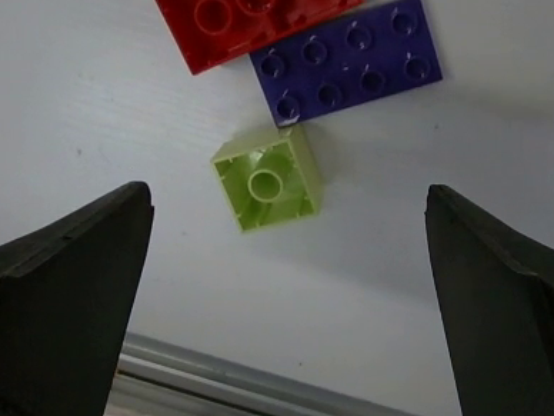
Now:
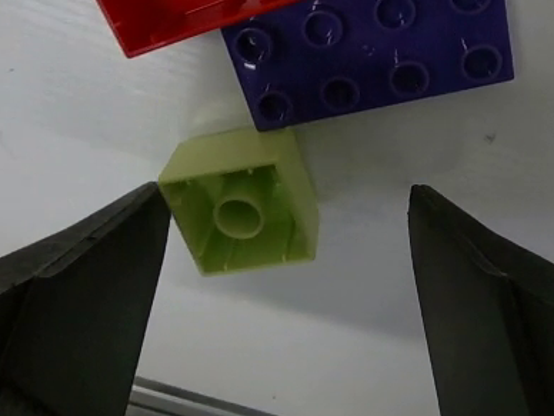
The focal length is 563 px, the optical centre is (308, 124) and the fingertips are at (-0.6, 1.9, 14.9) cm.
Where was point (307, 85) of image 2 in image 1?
[307, 90]
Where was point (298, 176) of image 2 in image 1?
[305, 156]
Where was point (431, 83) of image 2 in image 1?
[386, 84]
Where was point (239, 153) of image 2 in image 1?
[264, 139]
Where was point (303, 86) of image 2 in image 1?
[305, 92]
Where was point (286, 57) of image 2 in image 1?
[292, 73]
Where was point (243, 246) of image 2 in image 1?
[269, 207]
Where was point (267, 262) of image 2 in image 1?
[286, 218]
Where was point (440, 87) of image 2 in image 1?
[393, 87]
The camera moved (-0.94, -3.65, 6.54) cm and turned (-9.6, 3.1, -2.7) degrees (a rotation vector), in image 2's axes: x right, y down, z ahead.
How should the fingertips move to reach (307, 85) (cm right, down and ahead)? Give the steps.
Same point in image 1: (307, 90)
Lens distortion: small
Corrected for the turn = (307, 90) rotated by (9.6, -3.1, 2.7) degrees = (280, -7)
Parallax in y = -7 - 85 = -92 px
Pixels from centre = -7 - 124 = -131 px
Depth = (focal length · move down - pixels from centre · move ahead) / parallax = (563 · (-3.65) - (-131) · 6.54) / (-92) = (-2054.95 - (-856.74)) / (-92) = -1198.21 / (-92) = 13.0 cm
Right of the camera = (x - centre x) · depth / focal length = (307 - 308) · 13.0 / 563 = 0.0 cm
Down from the camera = (y - centre y) · depth / focal length = (85 - 124) · 13.0 / 563 = -0.9 cm
From the fingertips = (right, down, depth) - fingertips = (0.0, -0.9, 13.0) - (-0.6, 1.9, 14.9) = (0.6, -2.8, -1.9) cm
Is that point where the fingertips would close? no
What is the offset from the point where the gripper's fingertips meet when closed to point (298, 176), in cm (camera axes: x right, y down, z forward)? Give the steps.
Same point in image 1: (305, 156)
Lens distortion: small
Corrected for the turn = (305, 156) rotated by (9.6, -3.1, 2.7) degrees = (275, 60)
Parallax in y = 60 - 176 = -116 px
Pixels from centre = 60 - 124 = -64 px
Depth = (focal length · move down - pixels from centre · move ahead) / parallax = (563 · (-3.65) - (-64) · 6.54) / (-116) = (-2054.95 - (-418.56)) / (-116) = -1636.39 / (-116) = 14.1 cm
Right of the camera = (x - centre x) · depth / focal length = (298 - 308) · 14.1 / 563 = -0.3 cm
Down from the camera = (y - centre y) · depth / focal length = (176 - 124) · 14.1 / 563 = 1.3 cm
From the fingertips = (right, down, depth) - fingertips = (-0.3, 1.3, 14.1) - (-0.6, 1.9, 14.9) = (0.3, -0.6, -0.8) cm
Is that point where the fingertips would close? maybe
